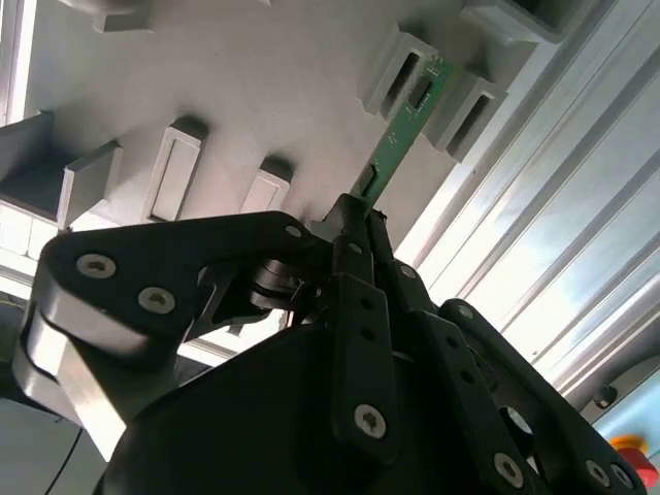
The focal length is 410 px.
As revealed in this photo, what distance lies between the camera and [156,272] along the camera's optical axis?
0.264ft

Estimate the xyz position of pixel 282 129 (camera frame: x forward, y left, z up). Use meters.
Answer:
(0.204, 0.023, 0.057)

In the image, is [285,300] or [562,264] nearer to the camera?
[285,300]

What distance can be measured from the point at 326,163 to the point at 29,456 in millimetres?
1385

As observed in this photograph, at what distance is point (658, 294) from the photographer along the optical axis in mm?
258

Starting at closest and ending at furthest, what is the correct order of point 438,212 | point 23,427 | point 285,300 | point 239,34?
point 285,300
point 239,34
point 438,212
point 23,427

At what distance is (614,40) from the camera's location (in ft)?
0.612

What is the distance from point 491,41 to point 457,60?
0.016 meters

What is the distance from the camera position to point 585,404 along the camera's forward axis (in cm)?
30.4

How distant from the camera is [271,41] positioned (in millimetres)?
184

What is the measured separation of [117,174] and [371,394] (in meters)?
0.201

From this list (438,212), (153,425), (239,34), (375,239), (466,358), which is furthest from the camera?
(438,212)

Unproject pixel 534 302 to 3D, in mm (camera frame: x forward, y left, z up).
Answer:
(263, -134, -38)

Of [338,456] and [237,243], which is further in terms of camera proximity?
[237,243]

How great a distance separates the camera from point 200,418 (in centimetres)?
6.2

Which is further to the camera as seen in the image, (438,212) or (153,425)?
(438,212)

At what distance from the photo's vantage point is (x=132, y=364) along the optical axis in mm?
71

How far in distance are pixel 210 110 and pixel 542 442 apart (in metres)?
0.188

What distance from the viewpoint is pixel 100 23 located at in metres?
0.147

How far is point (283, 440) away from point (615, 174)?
0.768ft

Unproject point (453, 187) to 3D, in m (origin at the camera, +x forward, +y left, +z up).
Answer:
(0.225, -0.069, 0.032)

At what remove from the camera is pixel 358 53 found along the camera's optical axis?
18.6 cm

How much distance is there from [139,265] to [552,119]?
0.207 meters
